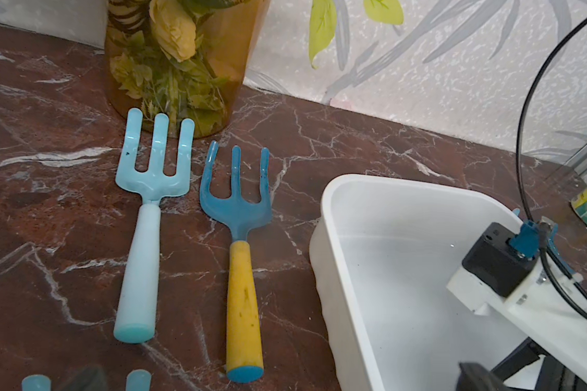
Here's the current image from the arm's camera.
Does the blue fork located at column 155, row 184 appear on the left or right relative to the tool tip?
left
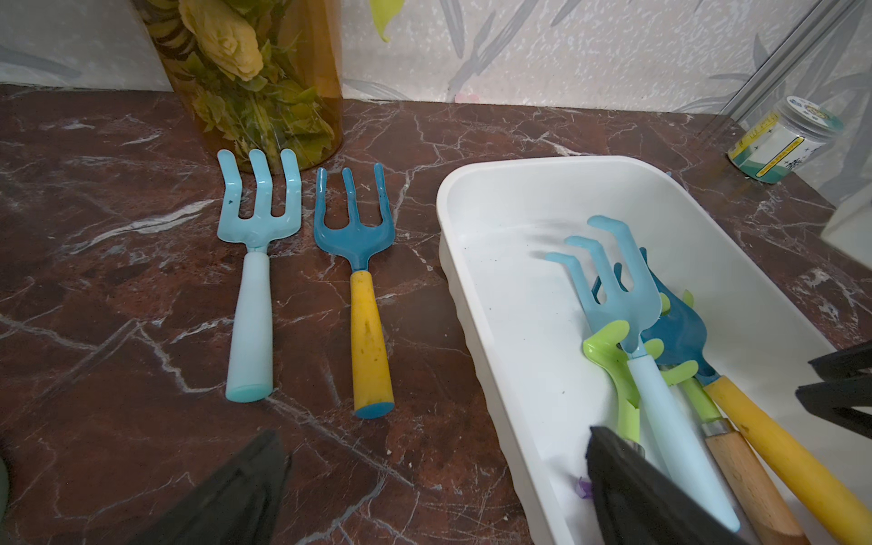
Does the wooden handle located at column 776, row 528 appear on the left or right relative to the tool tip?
right
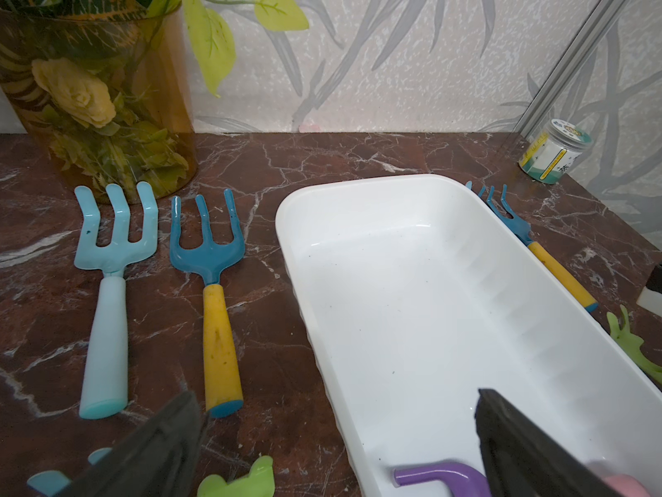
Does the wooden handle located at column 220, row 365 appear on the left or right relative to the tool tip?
left
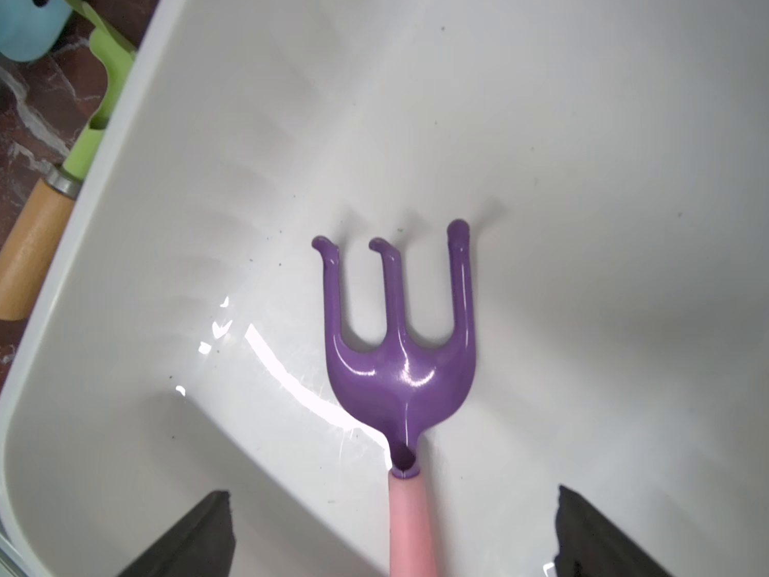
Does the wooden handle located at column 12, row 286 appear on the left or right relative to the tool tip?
left
